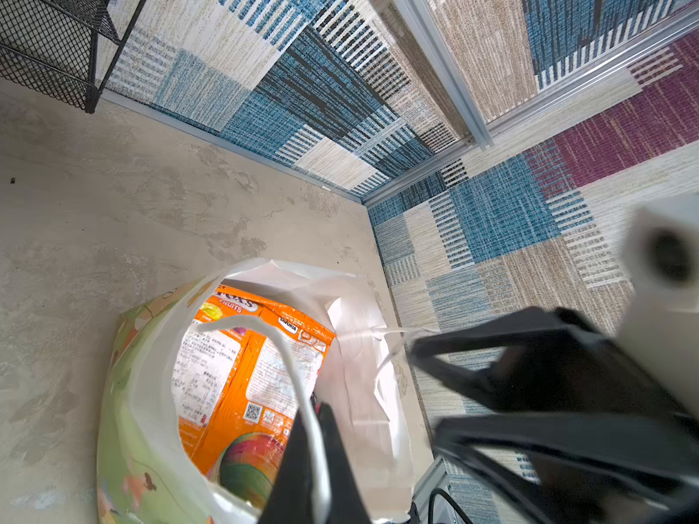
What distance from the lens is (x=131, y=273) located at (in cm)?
34.6

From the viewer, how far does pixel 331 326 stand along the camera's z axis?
0.302 meters

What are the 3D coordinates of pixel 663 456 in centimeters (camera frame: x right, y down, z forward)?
(10.8, 6.3, 11.9)

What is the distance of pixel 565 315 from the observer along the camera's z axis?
0.187 meters

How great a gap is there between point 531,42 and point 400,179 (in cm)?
43.1

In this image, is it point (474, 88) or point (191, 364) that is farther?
point (474, 88)

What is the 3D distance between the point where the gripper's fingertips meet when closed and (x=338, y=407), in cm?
21.2

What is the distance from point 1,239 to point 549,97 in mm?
1013

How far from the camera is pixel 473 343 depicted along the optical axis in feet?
0.553

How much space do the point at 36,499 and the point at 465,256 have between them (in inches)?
34.83

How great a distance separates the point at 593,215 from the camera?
71.1cm

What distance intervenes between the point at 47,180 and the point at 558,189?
3.123 feet

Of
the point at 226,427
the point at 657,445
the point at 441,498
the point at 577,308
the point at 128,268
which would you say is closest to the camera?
the point at 657,445

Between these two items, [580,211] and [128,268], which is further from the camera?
[580,211]

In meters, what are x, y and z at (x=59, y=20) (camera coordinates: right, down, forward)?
(-0.329, -0.257, 0.287)

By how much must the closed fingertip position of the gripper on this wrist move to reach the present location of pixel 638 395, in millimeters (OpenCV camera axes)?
(133, 4, 46)

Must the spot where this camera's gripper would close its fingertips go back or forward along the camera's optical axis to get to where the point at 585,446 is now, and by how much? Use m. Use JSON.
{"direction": "forward", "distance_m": 0.027}

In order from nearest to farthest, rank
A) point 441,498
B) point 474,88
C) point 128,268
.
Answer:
point 128,268 → point 474,88 → point 441,498

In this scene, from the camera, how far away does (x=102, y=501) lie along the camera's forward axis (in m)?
0.231

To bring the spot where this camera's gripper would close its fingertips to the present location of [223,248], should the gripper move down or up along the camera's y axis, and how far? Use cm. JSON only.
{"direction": "up", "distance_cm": 7.0}

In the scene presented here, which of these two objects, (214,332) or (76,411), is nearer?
(214,332)

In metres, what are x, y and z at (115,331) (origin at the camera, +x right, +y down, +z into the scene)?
(-0.274, 0.076, 0.313)

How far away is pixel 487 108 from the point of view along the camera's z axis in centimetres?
74.7

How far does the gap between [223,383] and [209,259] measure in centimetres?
28.3

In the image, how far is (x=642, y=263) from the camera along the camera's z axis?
139mm

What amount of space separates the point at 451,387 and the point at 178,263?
0.384 metres

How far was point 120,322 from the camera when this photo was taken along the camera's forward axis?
1.050 feet
